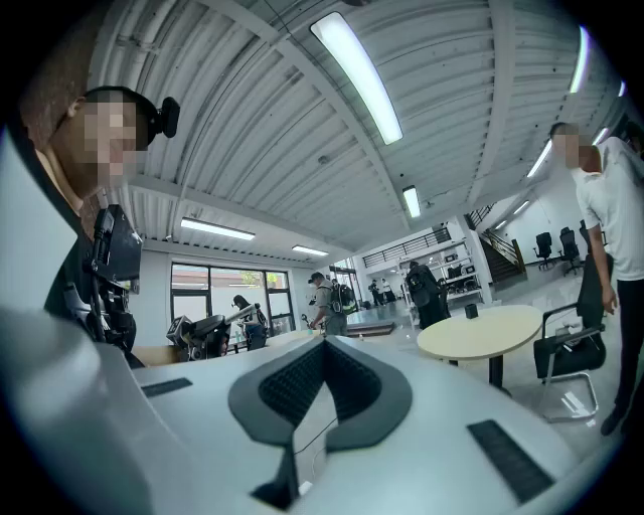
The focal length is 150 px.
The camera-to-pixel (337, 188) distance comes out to 2.3 m.
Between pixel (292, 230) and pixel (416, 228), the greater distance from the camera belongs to pixel (416, 228).
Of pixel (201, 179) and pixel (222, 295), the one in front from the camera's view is pixel (201, 179).
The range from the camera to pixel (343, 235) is 4.0 m.
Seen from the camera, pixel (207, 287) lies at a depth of 3.2 m.
